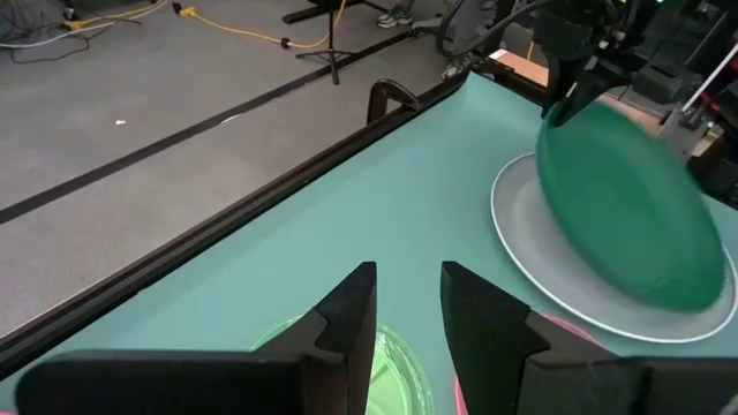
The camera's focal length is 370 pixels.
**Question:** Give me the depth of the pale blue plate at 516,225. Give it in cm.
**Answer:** 41.6

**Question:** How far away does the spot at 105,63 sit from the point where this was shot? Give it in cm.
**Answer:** 210.0

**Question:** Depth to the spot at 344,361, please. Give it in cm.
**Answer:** 5.4

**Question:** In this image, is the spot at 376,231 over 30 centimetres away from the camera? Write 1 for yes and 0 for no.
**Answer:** 1

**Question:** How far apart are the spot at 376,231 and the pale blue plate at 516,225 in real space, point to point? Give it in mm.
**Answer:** 156

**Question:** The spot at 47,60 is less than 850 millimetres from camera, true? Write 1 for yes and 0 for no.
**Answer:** 0

